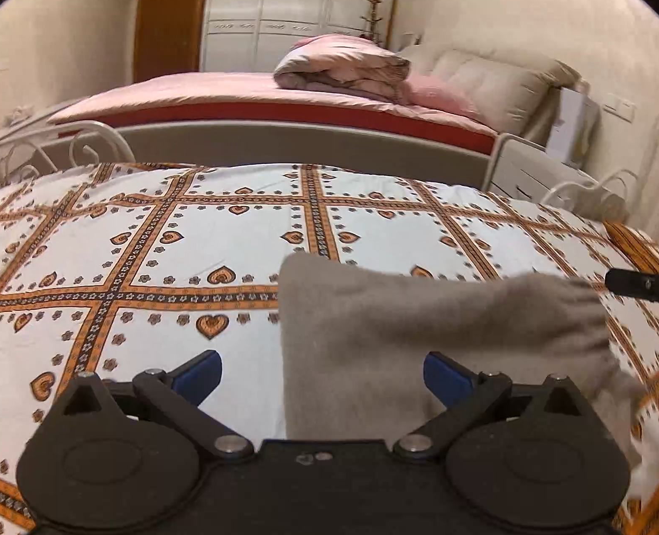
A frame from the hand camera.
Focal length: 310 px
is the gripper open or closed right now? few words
open, jaws apart

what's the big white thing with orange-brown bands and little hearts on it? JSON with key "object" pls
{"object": "bedsheet or bedspread"}

Guess how far the spot located at <437, 330> is from the lens. Round it. Use a full sentence.
The spot located at <437, 330> lies at roughly 7 inches from the camera.

Can you tell how far the white nightstand located at <538, 175> is from the camera? Round it. Use a full sentence.
Along the camera's viewing axis, the white nightstand located at <538, 175> is 35 inches out.

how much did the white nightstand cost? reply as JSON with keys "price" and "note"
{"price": null, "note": "can't tell the price from a photo"}

